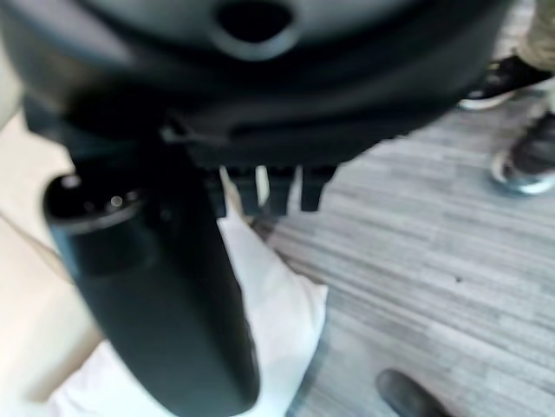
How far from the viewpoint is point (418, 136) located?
69.1cm

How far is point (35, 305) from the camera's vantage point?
0.35 meters

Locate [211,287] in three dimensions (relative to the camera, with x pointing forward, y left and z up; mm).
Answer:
(94, 23, -25)

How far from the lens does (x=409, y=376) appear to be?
19.71 inches

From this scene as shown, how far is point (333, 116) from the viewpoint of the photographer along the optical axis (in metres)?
0.06

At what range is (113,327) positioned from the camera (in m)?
0.08

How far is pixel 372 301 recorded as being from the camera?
0.58m

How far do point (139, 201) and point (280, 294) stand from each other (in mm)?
409

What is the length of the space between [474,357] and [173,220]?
0.62 m

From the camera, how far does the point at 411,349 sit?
0.52 meters

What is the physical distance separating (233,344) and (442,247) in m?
0.60

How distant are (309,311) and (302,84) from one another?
491 mm

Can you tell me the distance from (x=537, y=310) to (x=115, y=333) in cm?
66.6

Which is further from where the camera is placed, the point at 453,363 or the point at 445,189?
the point at 445,189

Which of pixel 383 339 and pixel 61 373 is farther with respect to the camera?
pixel 383 339

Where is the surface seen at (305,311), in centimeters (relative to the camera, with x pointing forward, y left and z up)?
(48.8, -5.4, -17.6)

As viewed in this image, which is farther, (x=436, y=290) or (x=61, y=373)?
(x=436, y=290)

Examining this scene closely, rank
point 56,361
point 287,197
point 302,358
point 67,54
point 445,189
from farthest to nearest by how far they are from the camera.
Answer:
point 445,189 → point 302,358 → point 56,361 → point 287,197 → point 67,54

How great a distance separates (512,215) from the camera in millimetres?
547

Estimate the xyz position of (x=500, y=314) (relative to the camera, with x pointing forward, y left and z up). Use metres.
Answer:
(0.490, -0.421, -0.184)

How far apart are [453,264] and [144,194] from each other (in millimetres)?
639

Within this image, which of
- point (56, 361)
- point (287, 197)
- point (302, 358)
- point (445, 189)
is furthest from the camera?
point (445, 189)

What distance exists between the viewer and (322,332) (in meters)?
0.59
